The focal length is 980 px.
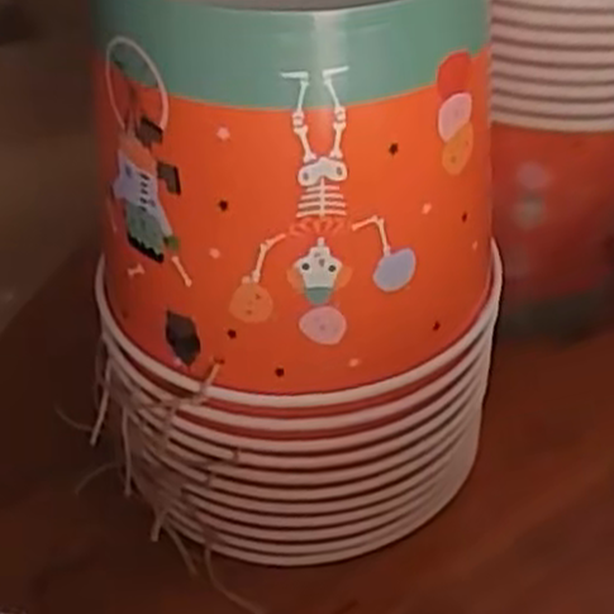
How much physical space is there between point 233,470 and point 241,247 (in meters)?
0.099

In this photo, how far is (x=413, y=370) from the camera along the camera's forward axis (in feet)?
1.152

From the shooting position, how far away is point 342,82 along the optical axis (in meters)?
0.283

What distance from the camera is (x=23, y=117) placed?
69.7 centimetres

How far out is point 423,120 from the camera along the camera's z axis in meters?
0.302

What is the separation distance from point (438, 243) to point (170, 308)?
94mm

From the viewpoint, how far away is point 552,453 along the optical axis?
442mm

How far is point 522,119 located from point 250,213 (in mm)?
169

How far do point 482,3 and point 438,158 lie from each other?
49 mm

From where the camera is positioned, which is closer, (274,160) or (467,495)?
(274,160)

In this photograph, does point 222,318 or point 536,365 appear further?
point 536,365

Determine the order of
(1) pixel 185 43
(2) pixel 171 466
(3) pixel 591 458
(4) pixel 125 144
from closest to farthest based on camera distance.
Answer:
(1) pixel 185 43 < (4) pixel 125 144 < (2) pixel 171 466 < (3) pixel 591 458

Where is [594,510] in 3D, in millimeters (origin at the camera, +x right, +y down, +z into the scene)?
(127, 90, 421)

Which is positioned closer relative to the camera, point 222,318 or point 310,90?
point 310,90

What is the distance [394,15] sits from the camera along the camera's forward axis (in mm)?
274

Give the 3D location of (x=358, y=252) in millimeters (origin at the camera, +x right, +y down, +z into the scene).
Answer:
(17, -17, 315)

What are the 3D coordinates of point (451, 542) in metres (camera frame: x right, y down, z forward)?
(0.061, 0.099, 0.404)

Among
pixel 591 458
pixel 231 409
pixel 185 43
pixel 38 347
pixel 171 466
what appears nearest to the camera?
pixel 185 43

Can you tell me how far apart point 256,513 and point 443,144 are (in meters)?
0.167

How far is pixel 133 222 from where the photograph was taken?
0.332 metres

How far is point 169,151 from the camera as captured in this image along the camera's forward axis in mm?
304

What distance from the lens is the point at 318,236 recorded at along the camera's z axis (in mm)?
308

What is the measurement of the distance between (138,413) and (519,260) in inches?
8.07
